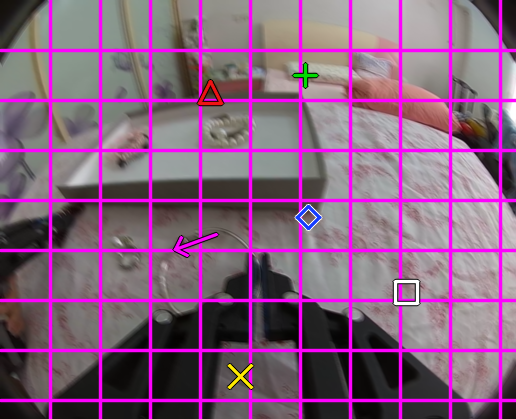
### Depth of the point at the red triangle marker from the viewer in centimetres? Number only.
176.0

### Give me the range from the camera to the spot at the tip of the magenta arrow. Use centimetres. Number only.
14.1

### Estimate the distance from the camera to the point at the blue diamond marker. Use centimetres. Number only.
15.4

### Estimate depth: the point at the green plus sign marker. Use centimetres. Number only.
133.9

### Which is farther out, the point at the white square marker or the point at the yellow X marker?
point at the white square marker

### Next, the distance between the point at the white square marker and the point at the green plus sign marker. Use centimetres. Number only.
172.0

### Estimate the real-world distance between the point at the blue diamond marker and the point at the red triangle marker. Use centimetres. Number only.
207.9

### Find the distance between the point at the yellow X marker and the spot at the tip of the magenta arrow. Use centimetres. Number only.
10.2

